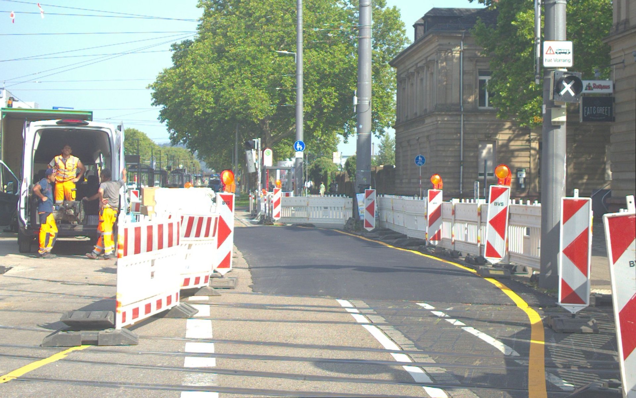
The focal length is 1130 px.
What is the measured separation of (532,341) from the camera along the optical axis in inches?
405

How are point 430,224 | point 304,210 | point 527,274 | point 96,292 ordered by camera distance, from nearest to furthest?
point 96,292 → point 527,274 → point 430,224 → point 304,210

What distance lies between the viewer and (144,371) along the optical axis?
853 cm

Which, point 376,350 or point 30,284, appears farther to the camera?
point 30,284

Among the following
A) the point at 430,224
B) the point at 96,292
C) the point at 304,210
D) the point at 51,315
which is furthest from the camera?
the point at 304,210

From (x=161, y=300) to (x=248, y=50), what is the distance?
6737 cm

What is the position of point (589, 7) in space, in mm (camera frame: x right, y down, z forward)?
(12399, -8411, 51367)

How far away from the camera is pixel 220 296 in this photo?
46.0 ft

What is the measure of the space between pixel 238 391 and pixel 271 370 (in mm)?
852

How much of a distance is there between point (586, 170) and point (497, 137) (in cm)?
530

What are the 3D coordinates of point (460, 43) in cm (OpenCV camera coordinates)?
(801, -829, 6280)

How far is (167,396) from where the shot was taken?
7458 millimetres

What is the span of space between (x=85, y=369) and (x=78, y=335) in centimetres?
115

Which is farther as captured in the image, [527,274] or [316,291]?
[527,274]

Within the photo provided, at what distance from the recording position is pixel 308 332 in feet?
34.7

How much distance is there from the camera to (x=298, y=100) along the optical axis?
76158 mm

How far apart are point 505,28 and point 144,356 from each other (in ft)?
164

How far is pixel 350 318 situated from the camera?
39.0 ft

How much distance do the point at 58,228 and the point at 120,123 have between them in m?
2.60

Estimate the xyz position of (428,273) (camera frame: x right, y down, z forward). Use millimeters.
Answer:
(1635, 1126, 16501)

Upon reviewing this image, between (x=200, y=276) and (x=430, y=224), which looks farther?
(x=430, y=224)

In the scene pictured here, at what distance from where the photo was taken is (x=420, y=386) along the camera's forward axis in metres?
8.08

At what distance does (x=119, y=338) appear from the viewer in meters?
9.82
